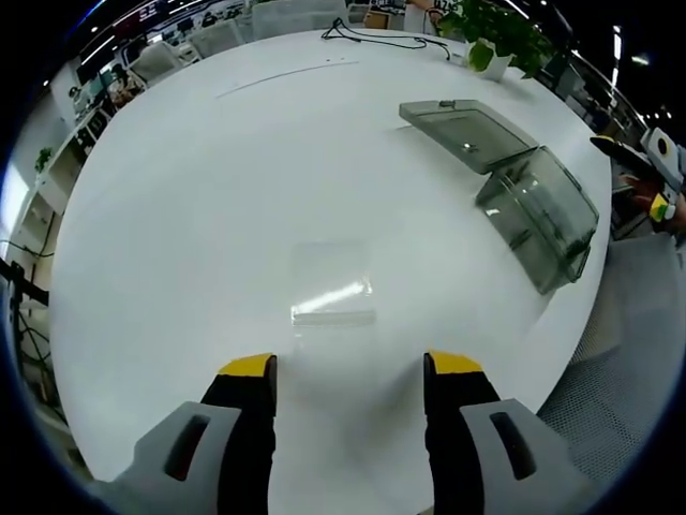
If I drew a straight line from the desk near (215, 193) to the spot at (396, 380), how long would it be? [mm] The distance is about 203 millimetres.
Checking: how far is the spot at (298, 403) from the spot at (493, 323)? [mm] Roughly 142 millimetres in a straight line.
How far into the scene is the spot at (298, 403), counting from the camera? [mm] Maybe 110 millimetres.
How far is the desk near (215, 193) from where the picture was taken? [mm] 172 millimetres or so.
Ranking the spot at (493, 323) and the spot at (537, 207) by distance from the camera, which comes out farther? The spot at (537, 207) is the more distant one.
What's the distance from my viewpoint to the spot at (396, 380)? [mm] I'd say 119 millimetres.
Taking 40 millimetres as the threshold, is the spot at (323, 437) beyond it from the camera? Yes.
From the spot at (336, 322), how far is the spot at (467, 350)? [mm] About 91 millimetres apart.
